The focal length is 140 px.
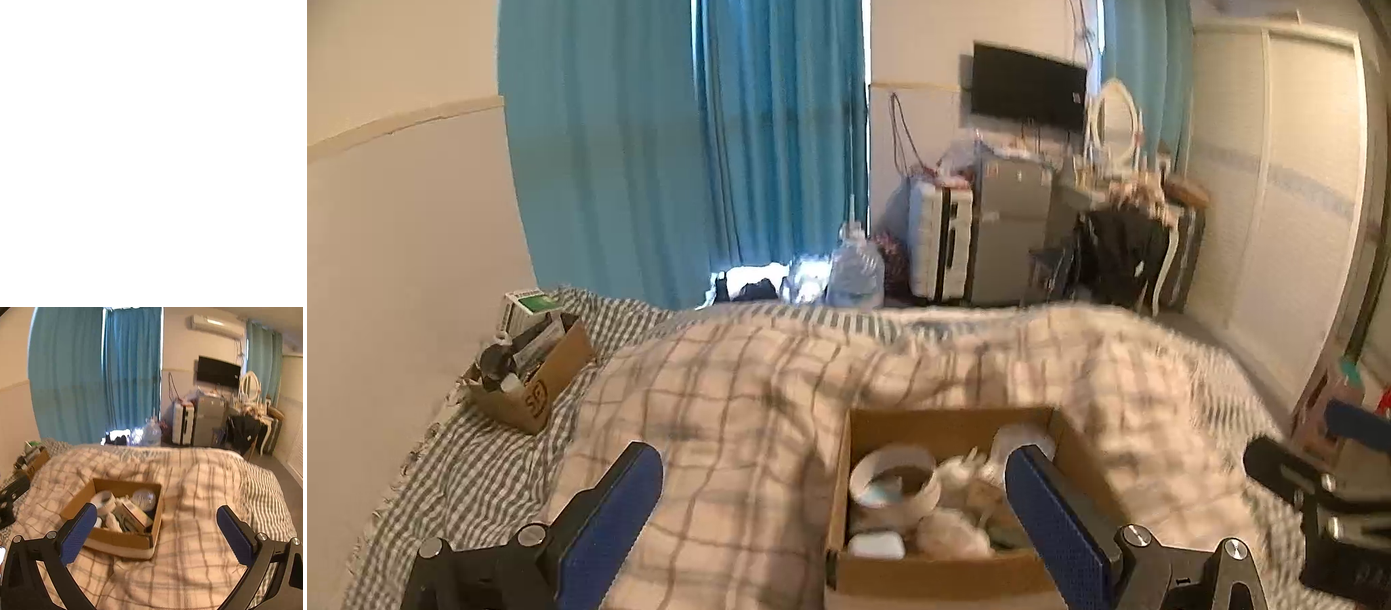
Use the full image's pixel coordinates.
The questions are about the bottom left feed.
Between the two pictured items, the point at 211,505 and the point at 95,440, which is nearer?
the point at 211,505

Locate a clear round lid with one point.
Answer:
[144, 497]

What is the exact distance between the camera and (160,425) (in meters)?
2.121

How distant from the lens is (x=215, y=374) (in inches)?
72.66

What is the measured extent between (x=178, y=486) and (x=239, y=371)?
8.004ft

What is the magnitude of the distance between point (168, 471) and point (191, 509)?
0.163 m

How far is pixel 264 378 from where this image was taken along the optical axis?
1638mm

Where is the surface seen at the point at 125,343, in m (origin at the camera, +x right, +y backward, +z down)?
(-0.441, -1.729, -1.832)

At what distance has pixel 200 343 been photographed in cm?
164.5

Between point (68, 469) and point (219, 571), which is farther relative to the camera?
point (68, 469)

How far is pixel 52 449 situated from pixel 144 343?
2067 millimetres

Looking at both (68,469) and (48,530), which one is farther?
(68,469)

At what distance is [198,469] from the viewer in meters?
0.450

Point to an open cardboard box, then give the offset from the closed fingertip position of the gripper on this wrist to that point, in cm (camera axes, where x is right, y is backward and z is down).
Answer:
(120, 540), offset (-6.9, -12.0, 12.0)

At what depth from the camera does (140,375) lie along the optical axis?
2027mm

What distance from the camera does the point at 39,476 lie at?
0.478m

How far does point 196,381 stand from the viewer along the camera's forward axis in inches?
78.29

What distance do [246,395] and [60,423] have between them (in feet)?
8.716

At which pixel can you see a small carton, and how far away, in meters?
(137, 513), 0.336 meters

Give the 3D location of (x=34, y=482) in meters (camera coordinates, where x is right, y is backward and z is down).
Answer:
(-0.497, -0.453, 0.093)
